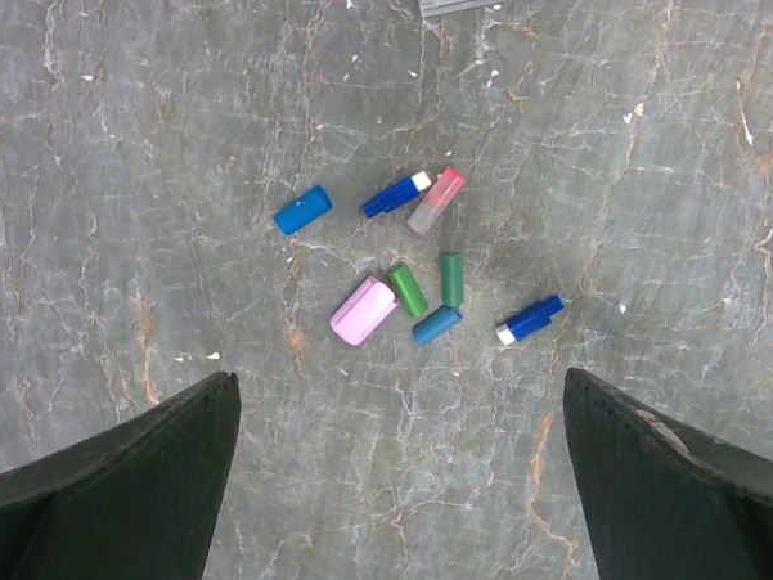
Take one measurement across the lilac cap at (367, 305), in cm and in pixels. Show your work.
True span ≈ 4.2 cm
Endpoints: (338, 335), (387, 286)
Apparent span = √((387 − 338)² + (335 − 286)²) = 69 px
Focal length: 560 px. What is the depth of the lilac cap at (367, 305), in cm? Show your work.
Distance = focal length × true span ÷ apparent span = 560 × 4.2 ÷ 69 = 34.1 cm
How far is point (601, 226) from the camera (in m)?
0.313
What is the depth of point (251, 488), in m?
0.393
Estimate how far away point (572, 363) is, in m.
0.340
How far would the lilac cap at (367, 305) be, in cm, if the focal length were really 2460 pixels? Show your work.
Distance = focal length × true span ÷ apparent span = 2460 × 4.2 ÷ 69 = 149.7 cm
